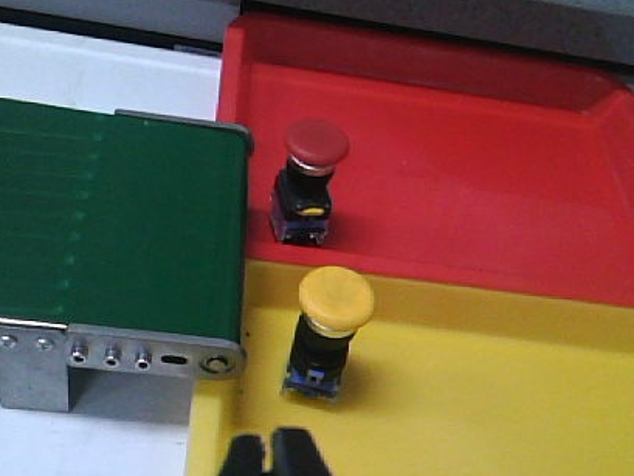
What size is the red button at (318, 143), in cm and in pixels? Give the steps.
Actual size ≈ 3.6 cm
Endpoints: (285, 143), (348, 143)
Size in pixels = 348 - 285 = 63 px
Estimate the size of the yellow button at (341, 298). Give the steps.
Actual size ≈ 3.6 cm
Endpoints: (299, 298), (374, 298)
Size in pixels = 374 - 299 = 75 px
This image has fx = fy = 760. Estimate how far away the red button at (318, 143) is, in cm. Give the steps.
Distance from the camera = focal length × actual size / size in pixels = 760 × 3.6 / 63 = 43.4 cm
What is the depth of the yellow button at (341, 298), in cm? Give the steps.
Distance from the camera = focal length × actual size / size in pixels = 760 × 3.6 / 75 = 36.5 cm
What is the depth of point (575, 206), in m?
0.553
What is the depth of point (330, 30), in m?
0.581
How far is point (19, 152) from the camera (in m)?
0.397
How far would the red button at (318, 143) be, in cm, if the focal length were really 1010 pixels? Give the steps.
Distance from the camera = focal length × actual size / size in pixels = 1010 × 3.6 / 63 = 57.7 cm
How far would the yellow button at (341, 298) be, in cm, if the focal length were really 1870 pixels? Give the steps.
Distance from the camera = focal length × actual size / size in pixels = 1870 × 3.6 / 75 = 89.8 cm
